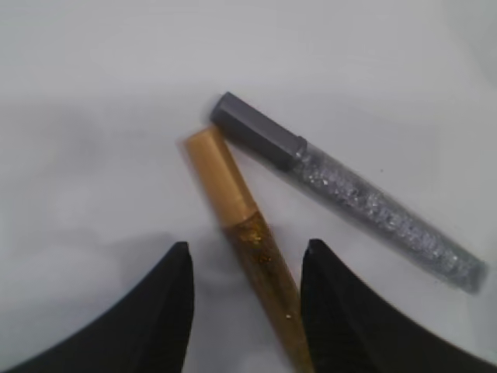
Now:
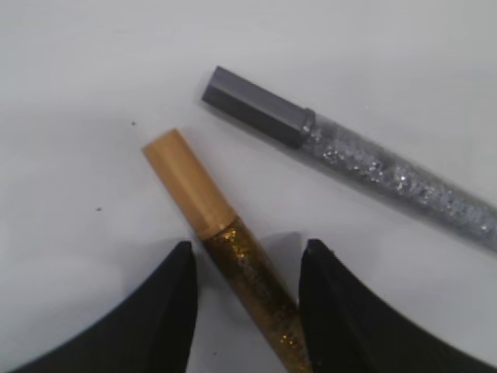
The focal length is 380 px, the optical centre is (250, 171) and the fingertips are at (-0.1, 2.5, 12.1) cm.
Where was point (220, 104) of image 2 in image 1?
[223, 125]
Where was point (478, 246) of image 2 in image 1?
[427, 268]
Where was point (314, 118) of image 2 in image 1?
[306, 146]
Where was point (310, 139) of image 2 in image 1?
[300, 164]
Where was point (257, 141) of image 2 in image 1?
[252, 161]
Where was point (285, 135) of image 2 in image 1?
[279, 158]
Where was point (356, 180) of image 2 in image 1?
[334, 204]
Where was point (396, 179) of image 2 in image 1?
[368, 205]
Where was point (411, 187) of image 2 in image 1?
[380, 213]
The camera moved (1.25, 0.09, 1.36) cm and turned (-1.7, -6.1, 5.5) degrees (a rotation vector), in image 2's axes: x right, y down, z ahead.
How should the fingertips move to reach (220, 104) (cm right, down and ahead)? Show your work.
In image 1: (223, 125)
Lens distortion: small
With the camera's turn undone = (223, 125) rotated by (1.7, 6.1, -5.5) degrees = (259, 115)
Disparity in x = 259 − 220 = 39 px
Pixels from centre = 259 − 250 = 9 px
Depth = (focal length × move right − pixels from centre × move ahead) / disparity = (380 × 1.25 − 9 × 1.36) / 39 = (475 − 12.24) / 39 = 462.76 / 39 = 11.9 cm
Right of the camera = (x − centre x) × depth / focal length = (220 − 250) × 11.9 / 380 = -0.9 cm
Down from the camera = (y − centre y) × depth / focal length = (104 − 171) × 11.9 / 380 = -2.1 cm
Offset = (right, down, depth) − fingertips = (-0.9, -2.1, 11.9) − (-0.1, 2.5, 12.1) = (-0.8, -4.6, -0.2) cm
Would the fingertips close on that exact spot? no
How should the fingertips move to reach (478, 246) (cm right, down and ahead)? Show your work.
In image 1: (427, 268)
Lens distortion: small
With the camera's turn undone = (427, 268) rotated by (1.7, 6.1, -5.5) degrees = (486, 241)
Disparity in x = 486 − 478 = 8 px, too small to triangulate
Estimated depth ≈ 14.0 cm
Right of the camera = (x − centre x) × depth / focal length = (478 − 250) × 14.0 / 380 = 8.4 cm
Down from the camera = (y − centre y) × depth / focal length = (246 − 171) × 14.0 / 380 = 2.8 cm
Offset = (right, down, depth) − fingertips = (8.4, 2.8, 14.0) − (-0.1, 2.5, 12.1) = (8.5, 0.3, 1.9) cm
Would the fingertips close on that exact spot? no
